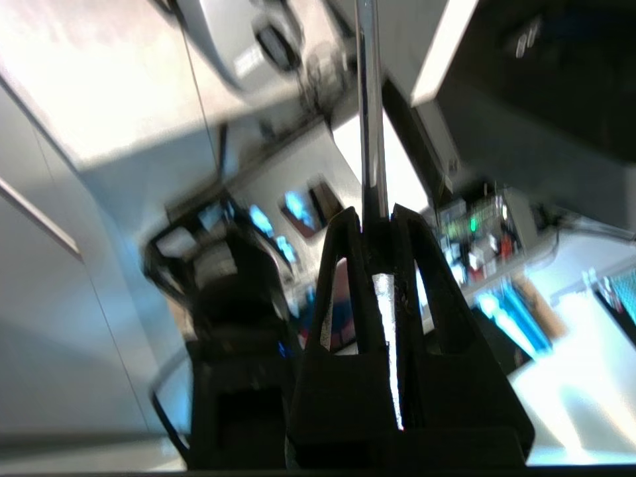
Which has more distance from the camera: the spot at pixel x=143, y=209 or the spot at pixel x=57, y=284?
the spot at pixel x=143, y=209
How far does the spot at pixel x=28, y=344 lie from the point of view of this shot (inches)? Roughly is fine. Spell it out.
seventeen inches
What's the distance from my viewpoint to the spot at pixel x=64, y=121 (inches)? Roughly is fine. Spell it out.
forty-one inches
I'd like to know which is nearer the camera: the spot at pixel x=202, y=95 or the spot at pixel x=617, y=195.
the spot at pixel x=617, y=195
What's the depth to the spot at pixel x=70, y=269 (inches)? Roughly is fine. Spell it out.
twenty-seven inches
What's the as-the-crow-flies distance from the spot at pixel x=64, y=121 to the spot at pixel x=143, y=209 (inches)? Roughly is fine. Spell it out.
seventeen inches
